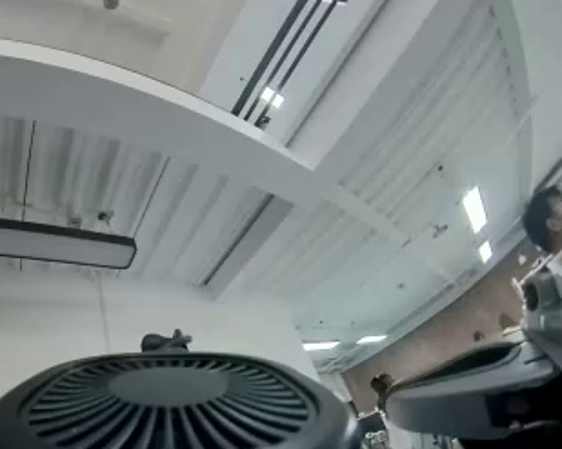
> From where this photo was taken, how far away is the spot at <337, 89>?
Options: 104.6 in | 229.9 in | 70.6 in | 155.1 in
70.6 in
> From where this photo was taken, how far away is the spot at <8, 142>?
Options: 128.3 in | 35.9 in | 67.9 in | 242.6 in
35.9 in
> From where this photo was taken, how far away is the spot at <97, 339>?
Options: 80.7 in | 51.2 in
51.2 in
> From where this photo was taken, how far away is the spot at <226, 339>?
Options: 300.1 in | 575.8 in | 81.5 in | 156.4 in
81.5 in
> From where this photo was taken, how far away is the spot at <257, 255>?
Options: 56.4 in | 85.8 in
85.8 in
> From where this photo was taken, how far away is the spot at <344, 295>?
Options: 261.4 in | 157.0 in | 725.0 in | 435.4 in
157.0 in
